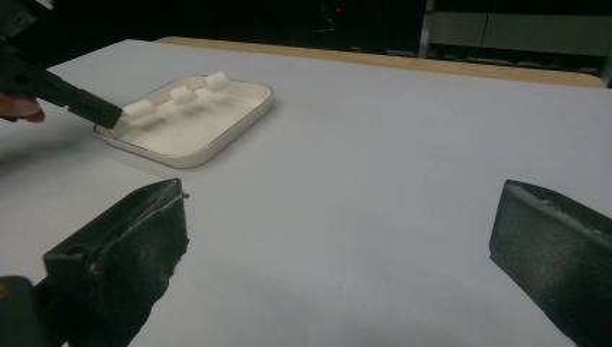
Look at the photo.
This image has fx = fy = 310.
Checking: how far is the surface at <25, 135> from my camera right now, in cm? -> 35.5 cm
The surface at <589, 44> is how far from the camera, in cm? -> 129.6 cm
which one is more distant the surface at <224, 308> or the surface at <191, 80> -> the surface at <191, 80>
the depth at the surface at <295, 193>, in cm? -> 24.2 cm
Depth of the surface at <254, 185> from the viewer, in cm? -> 25.4 cm
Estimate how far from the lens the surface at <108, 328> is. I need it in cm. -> 5.8 cm
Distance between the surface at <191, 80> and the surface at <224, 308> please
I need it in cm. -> 31.8 cm
